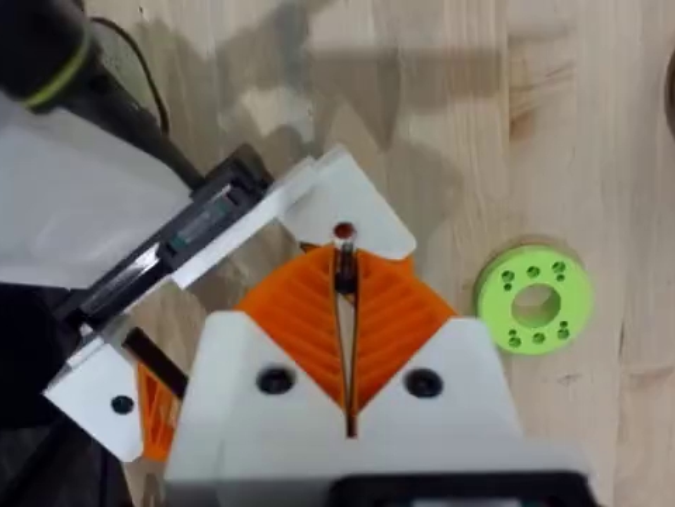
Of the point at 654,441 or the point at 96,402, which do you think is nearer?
the point at 96,402

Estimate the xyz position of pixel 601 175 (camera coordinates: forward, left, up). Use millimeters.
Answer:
(385, -197, 59)

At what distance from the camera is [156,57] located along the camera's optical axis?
0.357 meters

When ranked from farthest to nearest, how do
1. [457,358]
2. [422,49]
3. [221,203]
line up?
[422,49] > [221,203] > [457,358]

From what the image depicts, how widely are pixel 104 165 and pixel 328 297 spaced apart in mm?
77

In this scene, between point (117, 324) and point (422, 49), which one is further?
point (422, 49)

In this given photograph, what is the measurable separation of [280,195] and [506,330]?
0.891 feet

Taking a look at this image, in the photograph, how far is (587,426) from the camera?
455mm

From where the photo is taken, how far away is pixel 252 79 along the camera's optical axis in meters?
0.362

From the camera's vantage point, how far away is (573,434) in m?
0.458

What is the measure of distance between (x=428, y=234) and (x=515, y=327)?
0.328 ft

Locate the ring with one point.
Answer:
(533, 299)

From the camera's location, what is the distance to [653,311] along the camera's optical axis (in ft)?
1.378

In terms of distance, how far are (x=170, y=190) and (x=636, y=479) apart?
496 millimetres

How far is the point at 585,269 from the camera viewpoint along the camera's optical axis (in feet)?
1.339

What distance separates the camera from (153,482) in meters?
0.466

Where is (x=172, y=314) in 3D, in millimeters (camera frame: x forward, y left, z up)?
(421, 135, -50)

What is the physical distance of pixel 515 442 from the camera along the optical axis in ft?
0.326
